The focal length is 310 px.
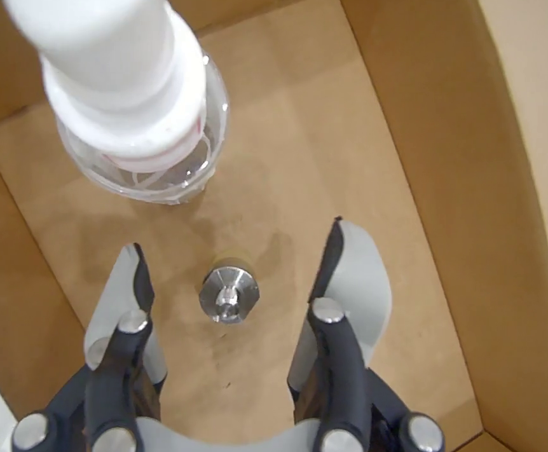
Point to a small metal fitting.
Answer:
(228, 294)

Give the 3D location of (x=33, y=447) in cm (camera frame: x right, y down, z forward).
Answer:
(-5.2, 4.8, 5.6)

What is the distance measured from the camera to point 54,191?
144mm

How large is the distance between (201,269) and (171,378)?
0.07m

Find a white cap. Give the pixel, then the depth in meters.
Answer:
(119, 46), 0.034 meters

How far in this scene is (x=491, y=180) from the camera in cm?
14.1

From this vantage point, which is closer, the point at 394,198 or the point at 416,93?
the point at 416,93

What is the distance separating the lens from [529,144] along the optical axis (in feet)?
0.41

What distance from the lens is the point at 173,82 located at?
0.156 ft

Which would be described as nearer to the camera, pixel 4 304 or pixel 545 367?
pixel 4 304

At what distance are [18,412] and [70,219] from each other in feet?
0.30

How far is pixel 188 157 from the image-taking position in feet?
0.23

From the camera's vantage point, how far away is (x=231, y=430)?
171mm

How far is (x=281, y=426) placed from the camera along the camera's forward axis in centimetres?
17.9

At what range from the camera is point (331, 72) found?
0.17 metres

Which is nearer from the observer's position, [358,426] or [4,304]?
[358,426]

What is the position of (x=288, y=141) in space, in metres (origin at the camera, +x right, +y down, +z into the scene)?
(0.007, -0.046, 0.169)

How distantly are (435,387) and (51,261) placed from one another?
0.25 metres

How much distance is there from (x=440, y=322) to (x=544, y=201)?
3.93 inches
